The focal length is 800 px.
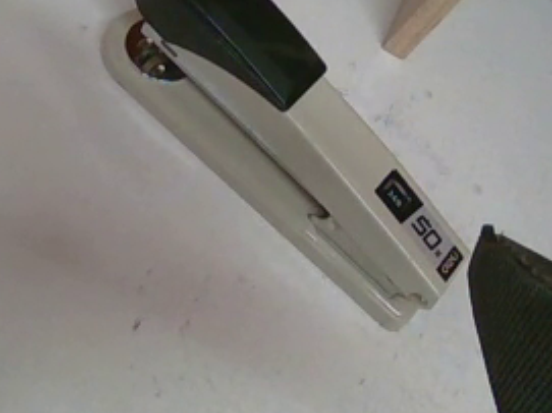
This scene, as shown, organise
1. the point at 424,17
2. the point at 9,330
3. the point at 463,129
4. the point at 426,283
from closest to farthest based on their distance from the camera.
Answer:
the point at 9,330, the point at 426,283, the point at 424,17, the point at 463,129

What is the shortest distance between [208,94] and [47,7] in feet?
0.24

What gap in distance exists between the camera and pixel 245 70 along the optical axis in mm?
249

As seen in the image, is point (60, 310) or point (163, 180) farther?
point (163, 180)

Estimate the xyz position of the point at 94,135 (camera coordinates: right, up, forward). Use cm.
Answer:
(-6.4, 2.5, 27.7)

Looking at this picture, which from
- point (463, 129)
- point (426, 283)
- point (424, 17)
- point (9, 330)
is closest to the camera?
point (9, 330)

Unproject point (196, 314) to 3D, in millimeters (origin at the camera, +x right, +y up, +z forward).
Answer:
(-27, -36, 267)

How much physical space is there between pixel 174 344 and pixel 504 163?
0.545 ft

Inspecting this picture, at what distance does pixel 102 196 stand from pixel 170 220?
2.4 cm

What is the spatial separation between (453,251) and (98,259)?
0.387 ft

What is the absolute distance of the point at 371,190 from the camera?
0.858ft

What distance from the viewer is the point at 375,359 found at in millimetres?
286

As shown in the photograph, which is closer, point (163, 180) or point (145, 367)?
point (145, 367)

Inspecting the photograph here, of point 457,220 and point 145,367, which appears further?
point 457,220

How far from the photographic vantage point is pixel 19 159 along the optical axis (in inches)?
10.37

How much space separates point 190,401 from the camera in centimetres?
25.5

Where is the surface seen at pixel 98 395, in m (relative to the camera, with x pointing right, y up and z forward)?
(-0.054, -0.058, 0.245)

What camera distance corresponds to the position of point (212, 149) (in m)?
0.28

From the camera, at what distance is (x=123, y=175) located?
275 mm

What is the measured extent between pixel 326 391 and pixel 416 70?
14.7cm

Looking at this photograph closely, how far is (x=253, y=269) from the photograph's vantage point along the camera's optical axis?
0.28 metres

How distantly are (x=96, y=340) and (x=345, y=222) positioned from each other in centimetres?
8.9

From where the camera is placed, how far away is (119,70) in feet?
0.93
